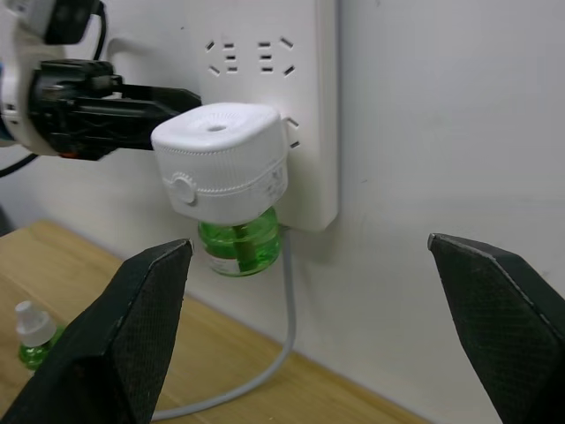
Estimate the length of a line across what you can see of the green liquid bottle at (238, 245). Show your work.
Physical size ≈ 4.2 cm
Opposite edges: (205, 252), (280, 237)
Size in pixels = √((280 − 205)² + (252 − 237)²) = 76 px
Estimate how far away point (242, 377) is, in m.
0.34
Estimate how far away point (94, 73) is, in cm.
20.5
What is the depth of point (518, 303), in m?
0.07
